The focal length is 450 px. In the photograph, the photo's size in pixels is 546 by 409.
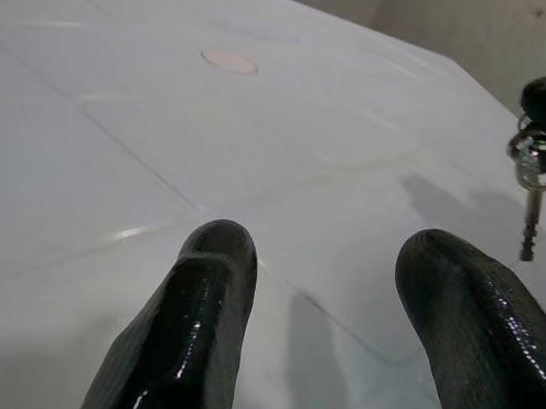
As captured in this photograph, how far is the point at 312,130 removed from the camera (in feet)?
1.127

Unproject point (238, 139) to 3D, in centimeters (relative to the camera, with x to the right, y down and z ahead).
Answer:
(-2.2, -4.2, 29.4)

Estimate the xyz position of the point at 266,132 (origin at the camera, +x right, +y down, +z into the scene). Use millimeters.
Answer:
(-4, -50, 315)

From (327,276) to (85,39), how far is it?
0.269 meters

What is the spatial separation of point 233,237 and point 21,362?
87mm

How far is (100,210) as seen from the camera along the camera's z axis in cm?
20.3

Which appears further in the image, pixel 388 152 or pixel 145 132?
pixel 388 152

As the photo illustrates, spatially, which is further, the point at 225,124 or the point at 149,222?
the point at 225,124

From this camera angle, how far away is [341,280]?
8.26 inches

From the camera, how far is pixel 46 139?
23.3cm

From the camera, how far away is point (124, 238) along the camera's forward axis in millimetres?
193

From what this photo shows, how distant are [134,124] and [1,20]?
14.9cm

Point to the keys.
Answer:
(531,181)

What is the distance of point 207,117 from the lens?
1.006 ft

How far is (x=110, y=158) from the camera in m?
0.236

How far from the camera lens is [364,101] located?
1.441 feet

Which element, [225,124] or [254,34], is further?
[254,34]

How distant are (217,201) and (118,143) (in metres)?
0.065
